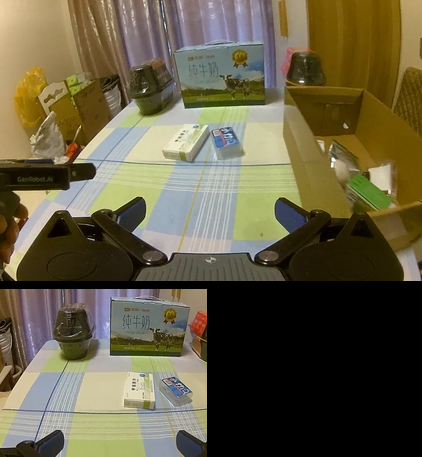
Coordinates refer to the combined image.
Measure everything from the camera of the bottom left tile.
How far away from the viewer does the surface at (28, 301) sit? ~1.350 m.
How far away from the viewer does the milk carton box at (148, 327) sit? ~0.552 m.
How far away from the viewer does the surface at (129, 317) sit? ~0.537 m.
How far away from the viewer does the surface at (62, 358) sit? ~0.602 m.
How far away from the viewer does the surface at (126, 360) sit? ~0.580 m.
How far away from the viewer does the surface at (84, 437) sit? ~0.317 m.
